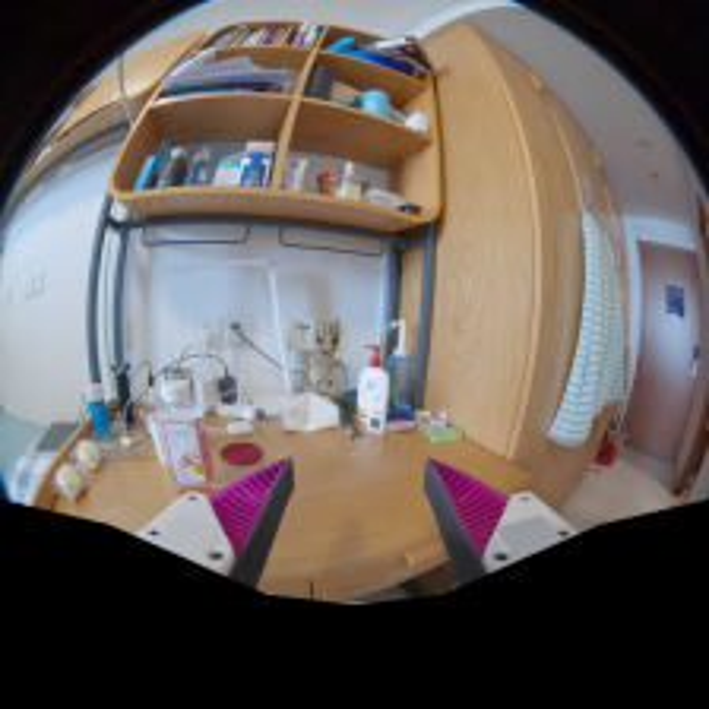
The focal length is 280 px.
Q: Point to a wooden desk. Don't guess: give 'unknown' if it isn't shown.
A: x=333, y=476
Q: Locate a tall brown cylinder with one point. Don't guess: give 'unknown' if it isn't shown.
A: unknown
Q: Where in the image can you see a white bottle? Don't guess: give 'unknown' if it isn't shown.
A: x=371, y=394
